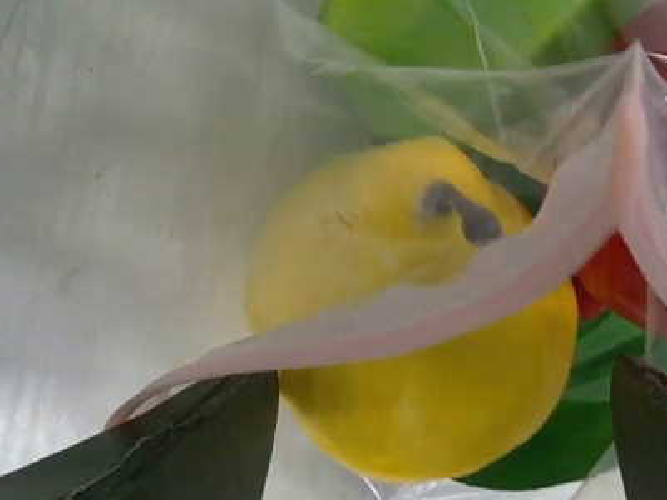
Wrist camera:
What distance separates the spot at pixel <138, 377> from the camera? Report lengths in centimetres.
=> Close to 17.8 centimetres.
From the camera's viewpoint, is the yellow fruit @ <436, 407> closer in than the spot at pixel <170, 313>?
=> Yes.
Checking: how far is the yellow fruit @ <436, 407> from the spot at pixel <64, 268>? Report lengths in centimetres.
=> approx 8.6 centimetres
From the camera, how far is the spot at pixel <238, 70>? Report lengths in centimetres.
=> Depth: 17.3 centimetres.
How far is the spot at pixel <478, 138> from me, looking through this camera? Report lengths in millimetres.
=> Roughly 155 millimetres.
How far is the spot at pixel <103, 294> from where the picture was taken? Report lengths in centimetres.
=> 16.9 centimetres.
